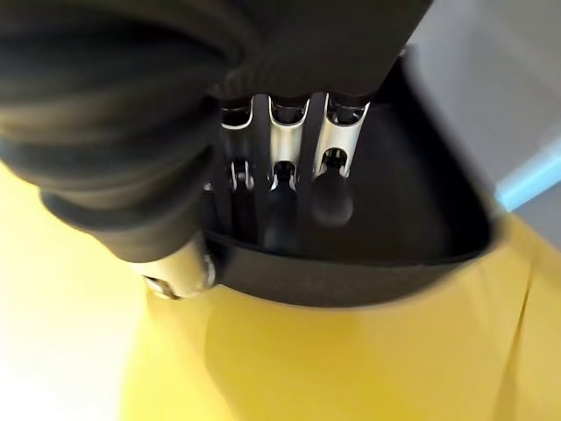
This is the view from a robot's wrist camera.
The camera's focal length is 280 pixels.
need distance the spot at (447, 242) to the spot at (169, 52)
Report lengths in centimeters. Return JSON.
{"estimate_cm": 20.9}
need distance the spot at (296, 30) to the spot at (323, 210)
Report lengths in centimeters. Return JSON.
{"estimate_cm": 12.3}
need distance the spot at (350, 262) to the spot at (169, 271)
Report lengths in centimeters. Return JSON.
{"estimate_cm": 7.6}
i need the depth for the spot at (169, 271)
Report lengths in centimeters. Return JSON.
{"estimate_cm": 10.8}
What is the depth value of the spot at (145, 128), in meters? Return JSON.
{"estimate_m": 0.058}
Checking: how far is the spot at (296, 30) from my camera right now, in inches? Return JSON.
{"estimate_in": 2.4}
